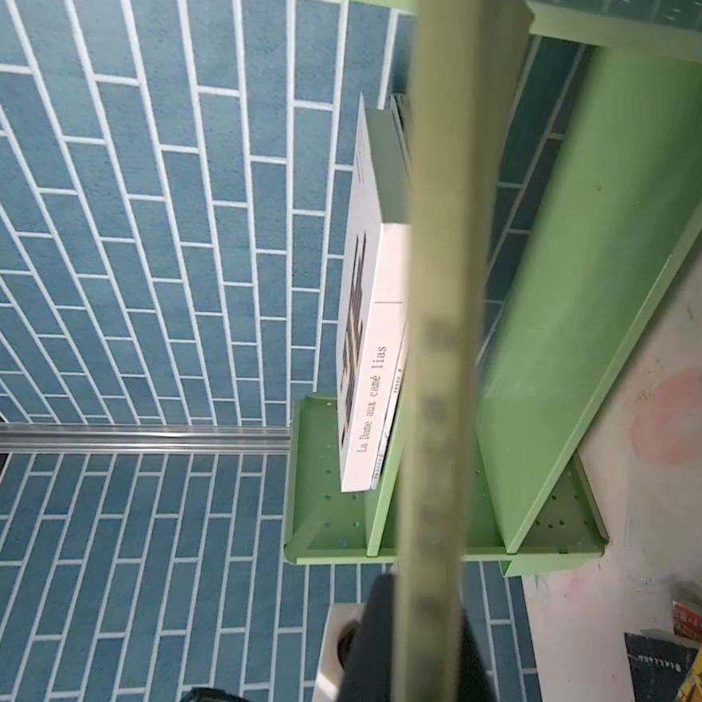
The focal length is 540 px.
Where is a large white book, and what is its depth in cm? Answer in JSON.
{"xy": [371, 325], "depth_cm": 35.5}
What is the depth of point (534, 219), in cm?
59.7
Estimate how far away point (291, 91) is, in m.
0.48
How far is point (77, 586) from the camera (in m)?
0.78
